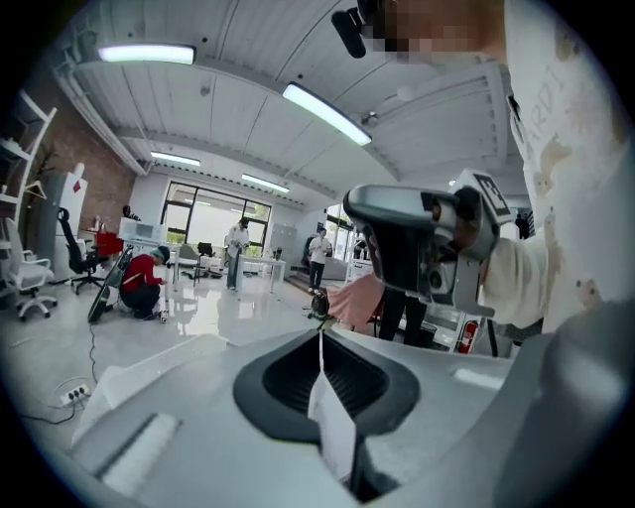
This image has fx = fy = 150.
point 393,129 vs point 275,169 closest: point 393,129
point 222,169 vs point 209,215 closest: point 222,169
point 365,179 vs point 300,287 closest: point 365,179
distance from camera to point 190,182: 346 cm
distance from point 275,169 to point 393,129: 254 cm
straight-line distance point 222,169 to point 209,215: 161 cm
